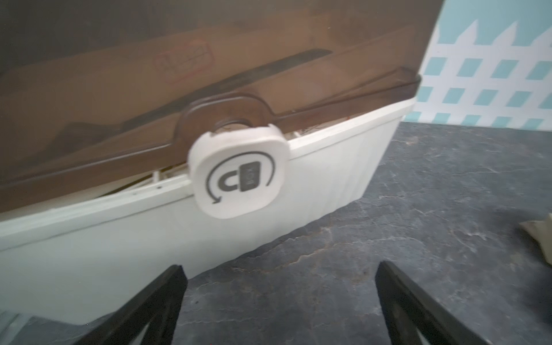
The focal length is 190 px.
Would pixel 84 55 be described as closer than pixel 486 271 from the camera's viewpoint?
Yes

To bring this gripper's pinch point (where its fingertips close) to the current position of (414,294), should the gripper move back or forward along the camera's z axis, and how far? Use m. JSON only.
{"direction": "back", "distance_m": 0.023}

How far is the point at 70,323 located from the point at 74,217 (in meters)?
0.14

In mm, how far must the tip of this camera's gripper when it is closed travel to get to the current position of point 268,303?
97

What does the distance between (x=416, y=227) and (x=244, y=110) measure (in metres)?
0.23

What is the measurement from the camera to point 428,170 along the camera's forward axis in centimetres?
28.8

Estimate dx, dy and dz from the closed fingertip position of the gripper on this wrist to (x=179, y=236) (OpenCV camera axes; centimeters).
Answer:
(-6.0, -1.1, 2.1)

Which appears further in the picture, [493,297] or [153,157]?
[493,297]

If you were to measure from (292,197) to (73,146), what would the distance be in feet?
0.39

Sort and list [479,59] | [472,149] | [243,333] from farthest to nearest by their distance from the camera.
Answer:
[479,59]
[472,149]
[243,333]

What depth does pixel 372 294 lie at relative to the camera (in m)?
0.17

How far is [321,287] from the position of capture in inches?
7.01

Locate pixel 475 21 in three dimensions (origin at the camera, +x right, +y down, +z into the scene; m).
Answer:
(0.324, -0.226, 0.316)

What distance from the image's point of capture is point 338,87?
0.376ft

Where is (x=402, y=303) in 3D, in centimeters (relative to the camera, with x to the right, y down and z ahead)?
(5.0, 5.1, 7.7)

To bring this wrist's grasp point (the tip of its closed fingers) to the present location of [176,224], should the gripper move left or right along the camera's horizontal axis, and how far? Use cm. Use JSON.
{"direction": "left", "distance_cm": 5.7}

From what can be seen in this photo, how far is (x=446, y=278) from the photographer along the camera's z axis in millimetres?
184

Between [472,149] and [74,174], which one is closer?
[74,174]

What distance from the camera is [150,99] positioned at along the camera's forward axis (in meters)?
0.08

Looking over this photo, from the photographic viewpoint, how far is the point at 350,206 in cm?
24.0

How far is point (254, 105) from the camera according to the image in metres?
0.10

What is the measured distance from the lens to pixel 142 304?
0.07 metres

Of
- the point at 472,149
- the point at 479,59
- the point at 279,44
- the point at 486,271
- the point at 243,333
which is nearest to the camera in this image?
the point at 279,44

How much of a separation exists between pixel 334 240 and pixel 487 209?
203mm

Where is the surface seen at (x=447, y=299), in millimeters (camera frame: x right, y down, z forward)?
(151, 111, 173)

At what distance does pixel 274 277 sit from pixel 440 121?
1.550ft

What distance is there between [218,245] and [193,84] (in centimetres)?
11.3
